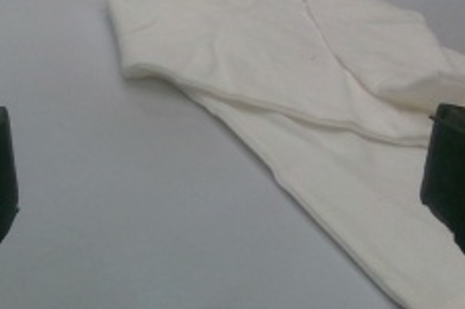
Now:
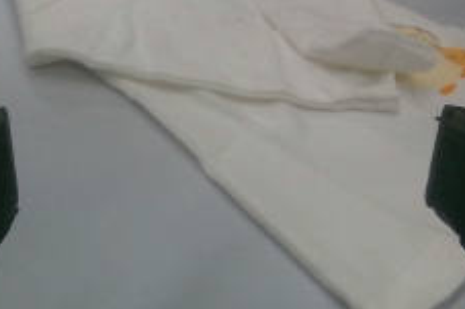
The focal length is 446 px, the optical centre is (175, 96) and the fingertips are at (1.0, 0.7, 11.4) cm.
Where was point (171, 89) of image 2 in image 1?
[249, 109]
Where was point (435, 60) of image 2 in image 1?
out of view
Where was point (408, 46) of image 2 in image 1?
out of view
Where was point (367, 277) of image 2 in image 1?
[427, 289]
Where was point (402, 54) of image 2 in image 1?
out of view
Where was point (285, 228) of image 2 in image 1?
[350, 238]
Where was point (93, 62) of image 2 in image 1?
[181, 78]
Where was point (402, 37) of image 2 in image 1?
out of view
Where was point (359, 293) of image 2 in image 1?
[419, 301]
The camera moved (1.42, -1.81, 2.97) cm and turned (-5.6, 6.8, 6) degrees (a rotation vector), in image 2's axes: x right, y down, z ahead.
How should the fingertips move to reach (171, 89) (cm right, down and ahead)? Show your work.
Same point in image 1: (249, 109)
Lens distortion: small
With the camera's turn undone = (249, 109) rotated by (5.6, -6.8, -6) degrees = (194, 61)
Parallax in y = 61 - 89 = -28 px
Pixels from centre = 61 - 96 = -35 px
Depth = (focal length * move down - pixels from centre * move ahead) / parallax = (446 * (-1.81) - (-35) * 2.97) / (-28) = (-807.26 - (-103.95)) / (-28) = -703.31 / (-28) = 25.1 cm
Right of the camera = (x - centre x) * depth / focal length = (171 - 175) * 25.1 / 446 = -0.2 cm
Down from the camera = (y - centre y) * depth / focal length = (89 - 96) * 25.1 / 446 = -0.4 cm
Offset = (right, down, depth) - fingertips = (-0.2, -0.4, 25.1) - (1.0, 0.7, 11.4) = (-1.2, -1.1, 13.7) cm
Between the fingers? no
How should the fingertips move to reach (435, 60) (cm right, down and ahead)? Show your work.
Same point in image 1: out of view, so can't triangulate
Depth by eye: about 26.9 cm
Right of the camera = (x - centre x) * depth / focal length = (435 - 175) * 26.9 / 446 = 15.7 cm
Down from the camera = (y - centre y) * depth / focal length = (60 - 96) * 26.9 / 446 = -2.2 cm
Offset = (right, down, depth) - fingertips = (15.7, -2.2, 26.9) - (1.0, 0.7, 11.4) = (14.7, -2.9, 15.5) cm
Between the fingers? no
